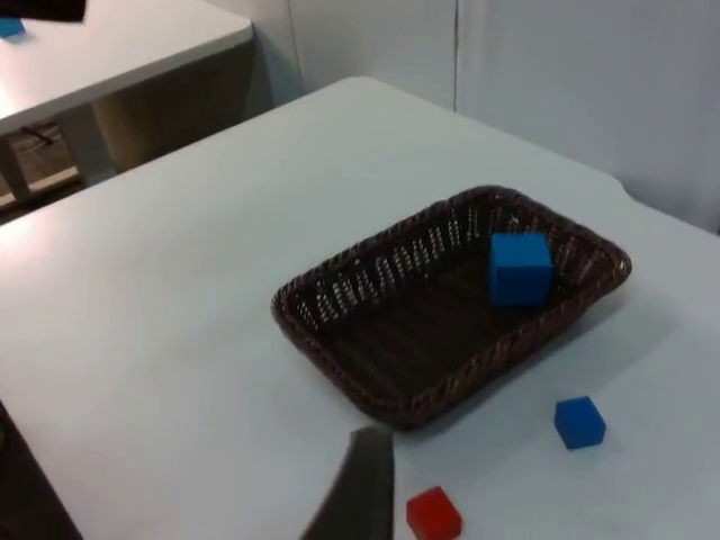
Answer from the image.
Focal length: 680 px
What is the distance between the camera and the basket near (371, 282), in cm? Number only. 66.9
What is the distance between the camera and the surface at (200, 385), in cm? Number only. 63.0
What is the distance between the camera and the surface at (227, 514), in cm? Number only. 52.9
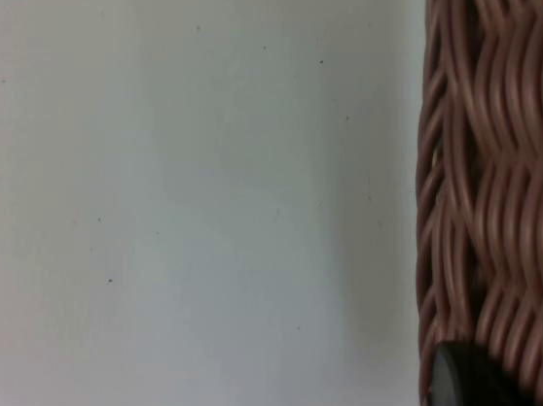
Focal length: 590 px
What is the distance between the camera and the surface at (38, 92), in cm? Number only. 23.5
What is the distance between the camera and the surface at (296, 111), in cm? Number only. 28.6
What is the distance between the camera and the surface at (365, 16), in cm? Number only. 29.9
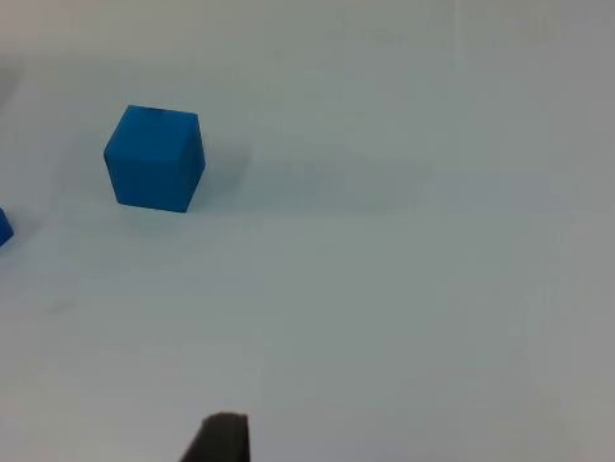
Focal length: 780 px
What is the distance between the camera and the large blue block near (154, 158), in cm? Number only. 49.7
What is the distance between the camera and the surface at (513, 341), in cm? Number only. 45.8
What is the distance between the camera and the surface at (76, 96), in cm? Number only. 61.8
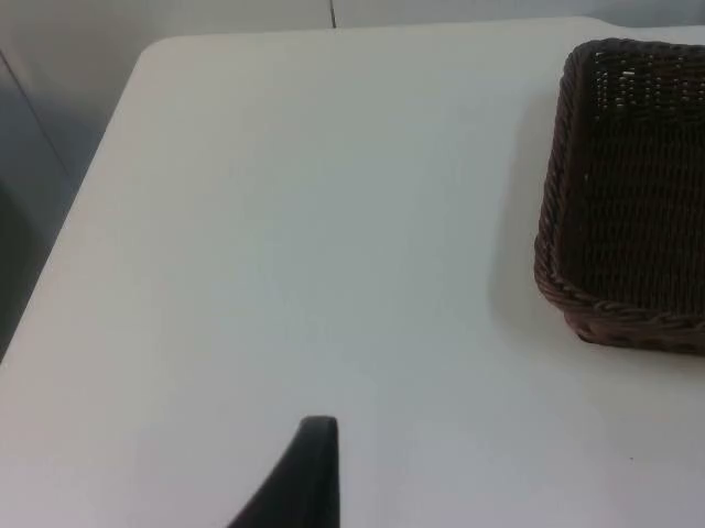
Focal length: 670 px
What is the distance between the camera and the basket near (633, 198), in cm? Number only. 53.3
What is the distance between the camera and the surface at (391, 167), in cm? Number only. 59.5
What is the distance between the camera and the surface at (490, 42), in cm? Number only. 70.8
